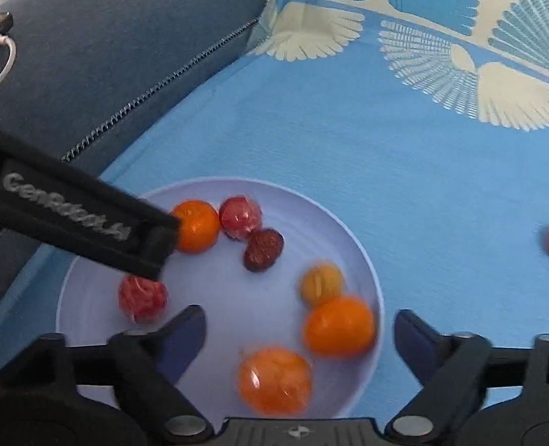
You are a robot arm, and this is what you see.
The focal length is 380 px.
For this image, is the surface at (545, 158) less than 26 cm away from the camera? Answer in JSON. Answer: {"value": false}
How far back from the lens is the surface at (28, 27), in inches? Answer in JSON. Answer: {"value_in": 9.1}
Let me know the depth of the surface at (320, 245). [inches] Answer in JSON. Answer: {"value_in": 10.3}
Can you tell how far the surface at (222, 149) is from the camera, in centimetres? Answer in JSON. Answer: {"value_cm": 34.9}
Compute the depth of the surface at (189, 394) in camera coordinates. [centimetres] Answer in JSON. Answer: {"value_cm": 20.5}
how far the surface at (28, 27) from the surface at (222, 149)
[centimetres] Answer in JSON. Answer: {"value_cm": 21.0}
